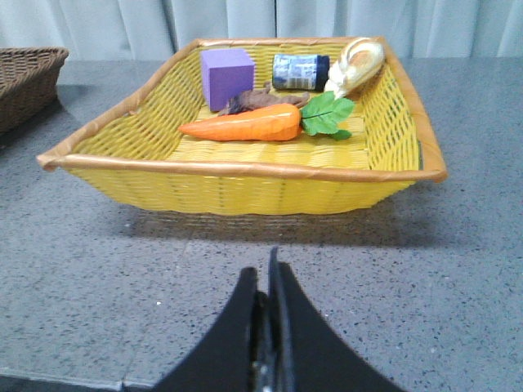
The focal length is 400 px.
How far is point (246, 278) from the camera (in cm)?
10.4
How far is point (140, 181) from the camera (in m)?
0.30
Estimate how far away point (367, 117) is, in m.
0.49
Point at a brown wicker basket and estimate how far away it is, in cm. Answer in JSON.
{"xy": [33, 73], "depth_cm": 53.1}
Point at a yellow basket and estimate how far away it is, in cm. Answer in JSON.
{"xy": [182, 183], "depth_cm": 29.5}
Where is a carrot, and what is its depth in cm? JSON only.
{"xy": [274, 122], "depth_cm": 43.6}
